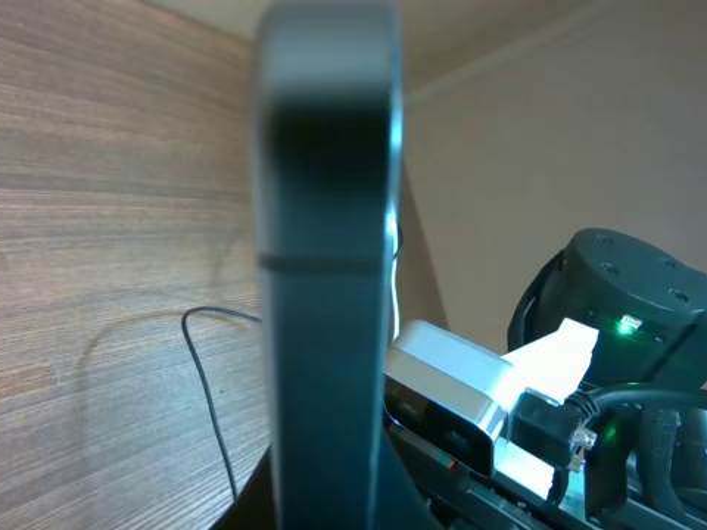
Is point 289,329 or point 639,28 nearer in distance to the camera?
point 289,329

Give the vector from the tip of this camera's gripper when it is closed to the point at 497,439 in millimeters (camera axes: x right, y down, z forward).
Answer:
(44, 14, 37)

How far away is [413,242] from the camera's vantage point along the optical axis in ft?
3.09

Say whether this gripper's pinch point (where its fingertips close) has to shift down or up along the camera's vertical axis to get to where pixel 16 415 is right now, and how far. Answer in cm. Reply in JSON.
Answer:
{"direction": "down", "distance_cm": 7.5}

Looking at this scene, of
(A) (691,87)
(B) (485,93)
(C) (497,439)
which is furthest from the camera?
(B) (485,93)

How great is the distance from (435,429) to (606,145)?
806 millimetres

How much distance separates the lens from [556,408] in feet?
0.45

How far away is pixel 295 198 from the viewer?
0.151 ft

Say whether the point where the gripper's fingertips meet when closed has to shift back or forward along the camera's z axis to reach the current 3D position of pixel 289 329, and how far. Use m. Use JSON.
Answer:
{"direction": "back", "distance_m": 0.043}

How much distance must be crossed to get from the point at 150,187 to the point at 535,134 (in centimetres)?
67.1

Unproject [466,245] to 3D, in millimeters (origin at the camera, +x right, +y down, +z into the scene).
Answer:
(218, -39, 941)

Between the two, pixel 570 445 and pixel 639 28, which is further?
pixel 639 28

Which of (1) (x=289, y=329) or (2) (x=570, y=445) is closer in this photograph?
(1) (x=289, y=329)

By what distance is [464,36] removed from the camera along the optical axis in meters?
0.84

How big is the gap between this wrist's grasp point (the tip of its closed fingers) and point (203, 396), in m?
0.41

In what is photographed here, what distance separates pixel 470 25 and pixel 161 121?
55.6 cm

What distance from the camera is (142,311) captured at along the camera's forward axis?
1.421ft

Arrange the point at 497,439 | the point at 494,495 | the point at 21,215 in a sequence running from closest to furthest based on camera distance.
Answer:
the point at 497,439
the point at 494,495
the point at 21,215

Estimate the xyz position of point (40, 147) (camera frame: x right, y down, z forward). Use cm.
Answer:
(-26.7, -10.0, 39.4)

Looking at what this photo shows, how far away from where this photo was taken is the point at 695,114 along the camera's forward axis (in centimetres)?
74.3

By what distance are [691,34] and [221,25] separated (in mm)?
696

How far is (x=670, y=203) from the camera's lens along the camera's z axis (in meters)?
0.77

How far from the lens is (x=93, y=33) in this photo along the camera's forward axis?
0.47m

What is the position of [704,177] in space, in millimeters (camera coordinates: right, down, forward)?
(536, -134, 745)

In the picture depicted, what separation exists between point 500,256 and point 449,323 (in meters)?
0.16

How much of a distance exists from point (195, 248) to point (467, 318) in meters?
0.60

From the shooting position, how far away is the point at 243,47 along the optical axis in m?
0.66
